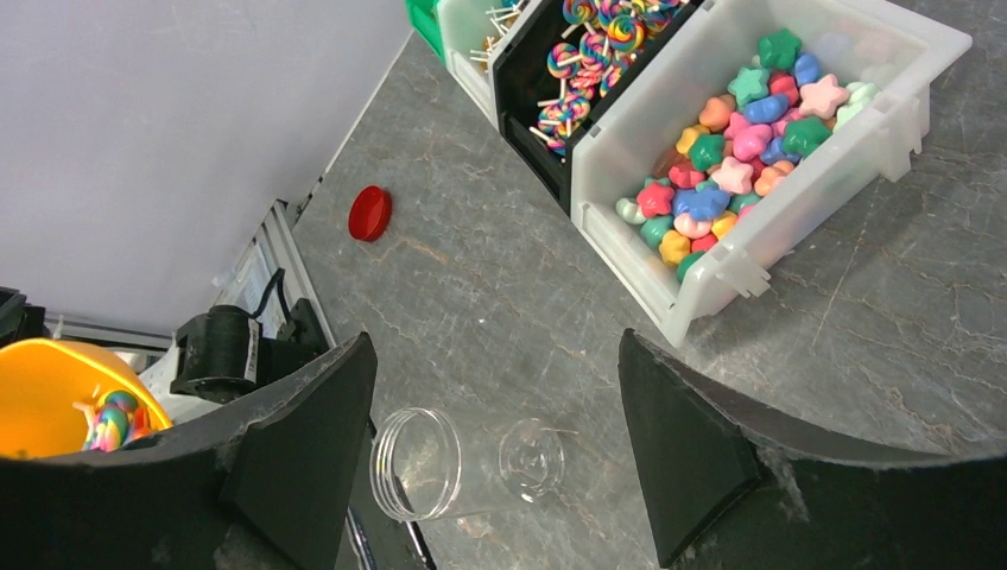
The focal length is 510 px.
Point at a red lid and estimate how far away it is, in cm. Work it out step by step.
Location: (372, 204)
Edge pixels: (360, 239), (380, 188)
Size in pixels = sqrt((380 - 360)^2 + (239 - 188)^2) = 55 px
Real size ≈ 6.2 cm
Depth = focal length * real size / size in pixels = 510 * 6.2 / 55 = 57.5 cm
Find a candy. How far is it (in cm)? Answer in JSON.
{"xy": [767, 107], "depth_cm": 29.0}
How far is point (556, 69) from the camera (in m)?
0.392
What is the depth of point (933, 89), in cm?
26.9
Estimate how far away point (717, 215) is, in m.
0.299
